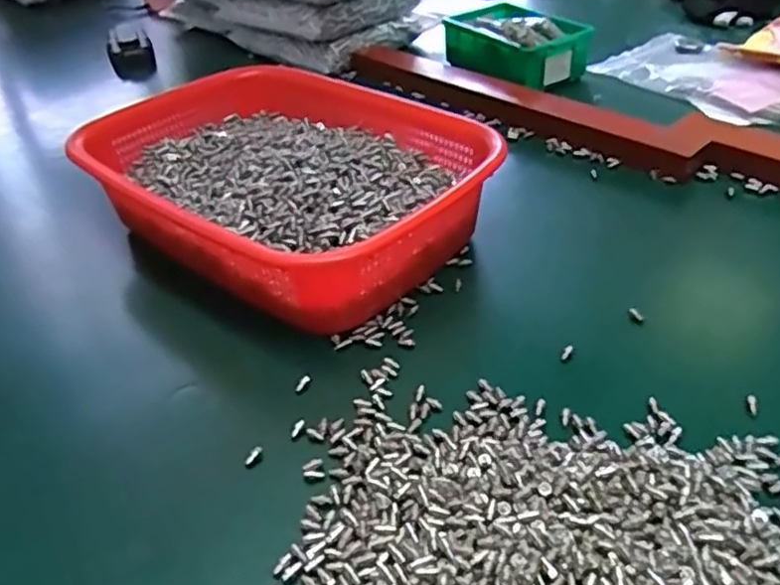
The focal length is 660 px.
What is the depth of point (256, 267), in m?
0.447
